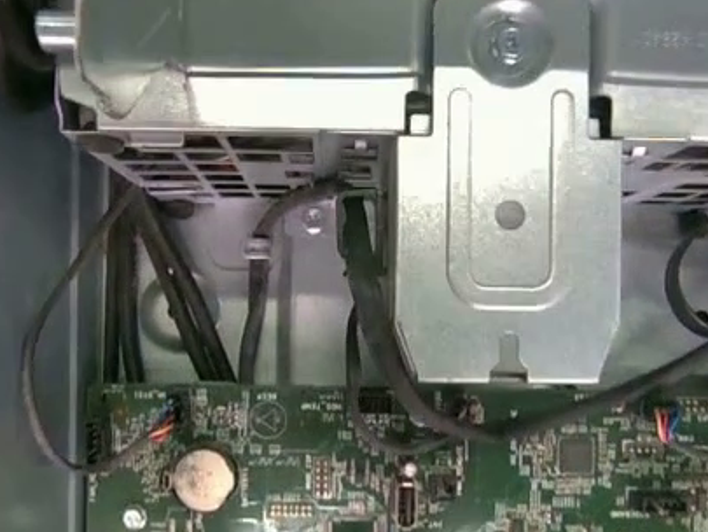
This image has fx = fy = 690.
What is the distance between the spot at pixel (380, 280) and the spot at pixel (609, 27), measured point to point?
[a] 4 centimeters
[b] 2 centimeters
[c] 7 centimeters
c

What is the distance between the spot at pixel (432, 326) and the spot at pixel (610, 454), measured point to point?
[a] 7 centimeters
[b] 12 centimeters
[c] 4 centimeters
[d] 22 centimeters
b

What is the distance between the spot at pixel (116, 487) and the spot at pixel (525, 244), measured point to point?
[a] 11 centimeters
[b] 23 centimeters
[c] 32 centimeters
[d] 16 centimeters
d

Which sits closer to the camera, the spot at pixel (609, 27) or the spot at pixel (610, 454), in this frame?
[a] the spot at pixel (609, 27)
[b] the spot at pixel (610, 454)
a

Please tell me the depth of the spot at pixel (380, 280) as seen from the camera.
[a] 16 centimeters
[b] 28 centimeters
a

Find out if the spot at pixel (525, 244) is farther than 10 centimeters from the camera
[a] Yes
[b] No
a

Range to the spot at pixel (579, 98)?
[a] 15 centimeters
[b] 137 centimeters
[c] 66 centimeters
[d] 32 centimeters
a

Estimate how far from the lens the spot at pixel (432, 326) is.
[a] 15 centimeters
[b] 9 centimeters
a

